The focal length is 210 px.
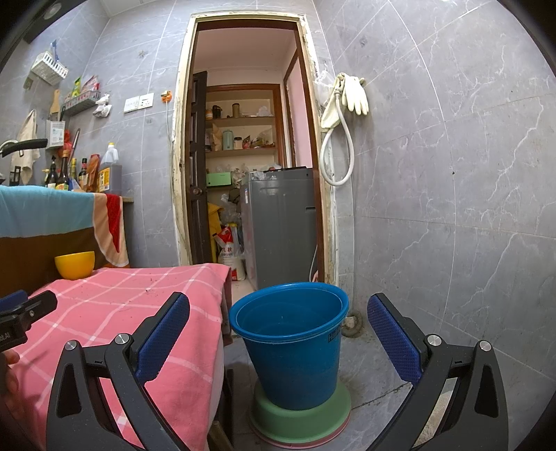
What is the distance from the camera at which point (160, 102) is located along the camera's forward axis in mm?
801

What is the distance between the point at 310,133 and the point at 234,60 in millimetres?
1651

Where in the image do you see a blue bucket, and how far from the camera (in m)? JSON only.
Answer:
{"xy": [292, 343], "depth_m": 0.334}

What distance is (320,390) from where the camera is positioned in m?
0.39

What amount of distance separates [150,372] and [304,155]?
1.85 m

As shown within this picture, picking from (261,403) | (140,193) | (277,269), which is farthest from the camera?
(277,269)

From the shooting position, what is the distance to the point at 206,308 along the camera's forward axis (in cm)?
30.4

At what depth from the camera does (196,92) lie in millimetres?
1574

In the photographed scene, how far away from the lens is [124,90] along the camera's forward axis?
0.74 m

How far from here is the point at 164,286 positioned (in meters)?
0.40

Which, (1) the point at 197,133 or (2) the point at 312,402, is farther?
(1) the point at 197,133

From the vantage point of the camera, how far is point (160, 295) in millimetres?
335

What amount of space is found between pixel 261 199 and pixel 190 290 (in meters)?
1.02

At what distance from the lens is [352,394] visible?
54.0 centimetres

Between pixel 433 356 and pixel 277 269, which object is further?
pixel 277 269

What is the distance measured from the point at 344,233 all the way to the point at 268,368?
792 mm

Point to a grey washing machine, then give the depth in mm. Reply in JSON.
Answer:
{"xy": [278, 222], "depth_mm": 1350}

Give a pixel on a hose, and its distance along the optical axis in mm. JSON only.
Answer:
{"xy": [338, 109], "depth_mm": 806}

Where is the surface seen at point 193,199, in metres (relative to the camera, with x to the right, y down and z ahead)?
(-0.670, -0.263, 1.643)

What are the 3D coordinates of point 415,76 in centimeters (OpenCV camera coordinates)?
(45.1, -50.1, 43.8)
